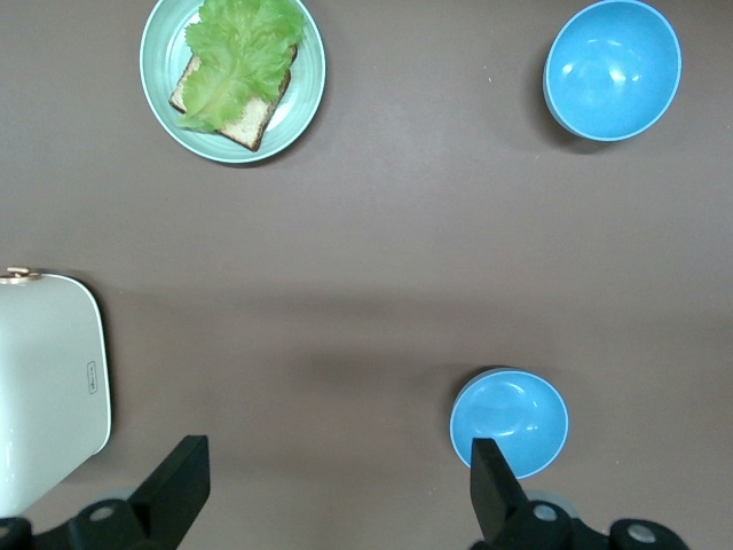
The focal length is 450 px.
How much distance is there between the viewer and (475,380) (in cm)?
52.3

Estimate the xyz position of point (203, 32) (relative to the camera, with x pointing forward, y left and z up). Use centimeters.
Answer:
(45.7, 17.3, 25.7)

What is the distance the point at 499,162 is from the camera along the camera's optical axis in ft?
1.671

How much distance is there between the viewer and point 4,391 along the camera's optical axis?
1.274 feet

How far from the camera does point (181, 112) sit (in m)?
0.495

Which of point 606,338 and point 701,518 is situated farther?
point 701,518

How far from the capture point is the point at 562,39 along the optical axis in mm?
459

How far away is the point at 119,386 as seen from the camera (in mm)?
562

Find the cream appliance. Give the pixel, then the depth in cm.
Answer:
[46,389], 44.0 cm

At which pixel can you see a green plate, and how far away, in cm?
[156,69], 48.6 cm

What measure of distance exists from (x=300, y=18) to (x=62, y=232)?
37.6cm

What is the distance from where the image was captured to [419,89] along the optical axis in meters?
0.498

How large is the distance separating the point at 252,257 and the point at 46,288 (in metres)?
0.226

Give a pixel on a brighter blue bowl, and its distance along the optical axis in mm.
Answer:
[614, 69], 480 mm

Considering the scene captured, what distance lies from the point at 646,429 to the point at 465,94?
47.0cm

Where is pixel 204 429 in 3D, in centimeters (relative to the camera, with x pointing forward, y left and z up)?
(56.9, 21.4, -19.2)

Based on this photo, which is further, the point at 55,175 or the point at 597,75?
the point at 55,175

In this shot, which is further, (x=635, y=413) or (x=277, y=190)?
(x=635, y=413)

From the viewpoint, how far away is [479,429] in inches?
21.76

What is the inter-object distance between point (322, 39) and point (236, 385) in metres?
0.423
